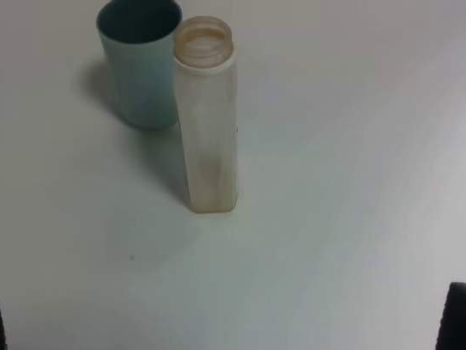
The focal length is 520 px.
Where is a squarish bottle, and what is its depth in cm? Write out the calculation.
Pixel: (208, 120)
Opposite edges: (178, 115), (236, 114)
Apparent size = sqrt((236 - 178)^2 + (115 - 114)^2) = 58 px
True size: about 3.8 cm
Distance = focal length * true size / apparent size = 520 * 3.8 / 58 = 34.1 cm
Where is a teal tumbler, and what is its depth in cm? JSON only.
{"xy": [139, 59], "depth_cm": 40.7}
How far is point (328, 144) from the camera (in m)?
0.456
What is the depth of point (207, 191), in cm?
39.0
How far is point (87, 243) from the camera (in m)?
0.393
